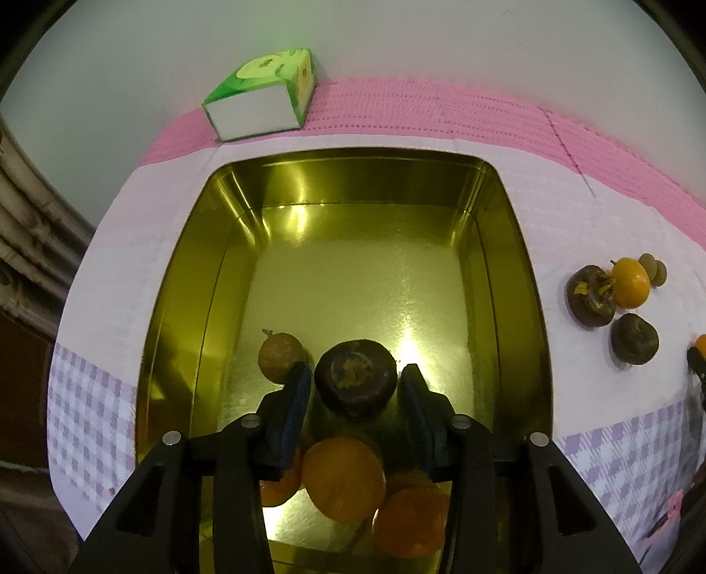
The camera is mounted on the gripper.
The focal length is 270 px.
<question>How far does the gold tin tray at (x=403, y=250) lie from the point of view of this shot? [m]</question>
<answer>0.16</answer>
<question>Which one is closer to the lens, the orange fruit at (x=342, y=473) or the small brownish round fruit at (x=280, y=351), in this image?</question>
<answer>orange fruit</answer>
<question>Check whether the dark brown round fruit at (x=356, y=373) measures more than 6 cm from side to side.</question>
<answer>No</answer>
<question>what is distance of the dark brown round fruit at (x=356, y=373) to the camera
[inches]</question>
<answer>4</answer>
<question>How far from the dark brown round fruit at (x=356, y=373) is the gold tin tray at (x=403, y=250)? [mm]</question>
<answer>85</answer>
